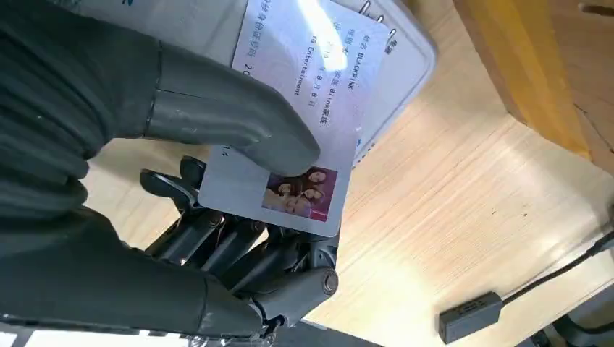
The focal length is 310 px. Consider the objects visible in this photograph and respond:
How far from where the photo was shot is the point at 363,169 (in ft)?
0.695

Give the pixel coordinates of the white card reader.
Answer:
(405,50)

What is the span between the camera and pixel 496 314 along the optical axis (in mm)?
348

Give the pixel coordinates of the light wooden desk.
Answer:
(449, 217)

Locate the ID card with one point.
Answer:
(329, 141)
